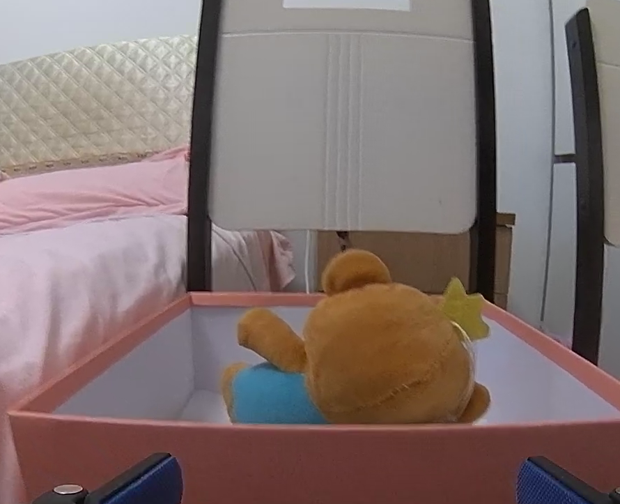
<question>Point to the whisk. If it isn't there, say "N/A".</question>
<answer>N/A</answer>
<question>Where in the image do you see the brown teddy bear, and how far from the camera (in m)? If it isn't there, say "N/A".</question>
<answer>x=380, y=354, 0.317 meters</answer>
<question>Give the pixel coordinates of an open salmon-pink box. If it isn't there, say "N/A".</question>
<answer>x=340, y=493</answer>
